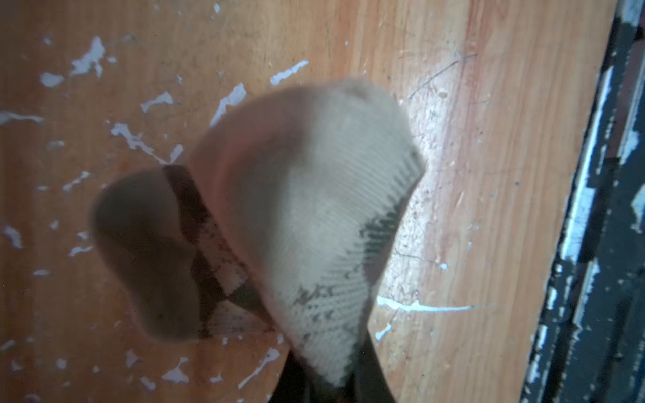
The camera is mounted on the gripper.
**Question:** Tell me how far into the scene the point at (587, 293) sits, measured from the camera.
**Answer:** around 4.9 inches

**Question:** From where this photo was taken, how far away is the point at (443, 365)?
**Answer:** around 4.8 inches

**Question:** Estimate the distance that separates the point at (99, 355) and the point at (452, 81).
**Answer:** around 8.5 inches

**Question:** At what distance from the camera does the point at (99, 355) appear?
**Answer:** around 4.5 inches

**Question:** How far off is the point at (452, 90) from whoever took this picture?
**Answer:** around 4.2 inches

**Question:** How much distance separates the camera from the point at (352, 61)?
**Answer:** around 4.1 inches

